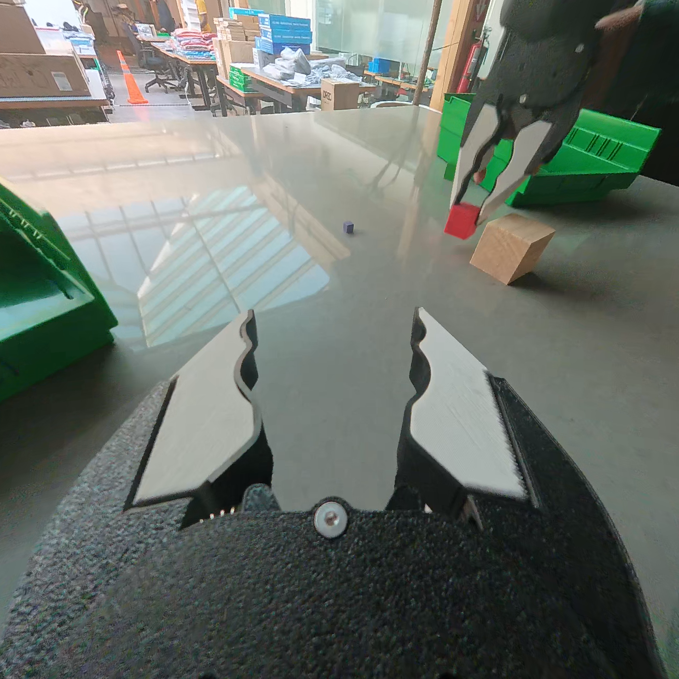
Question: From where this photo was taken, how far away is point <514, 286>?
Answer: 0.313 metres

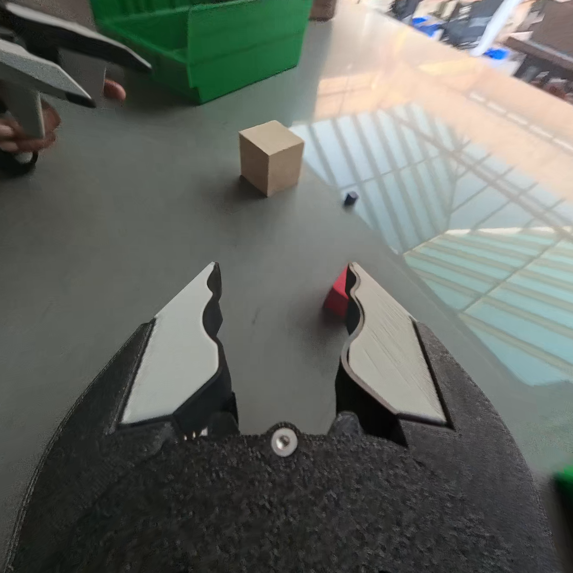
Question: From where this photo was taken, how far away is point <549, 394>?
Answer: 0.193 metres

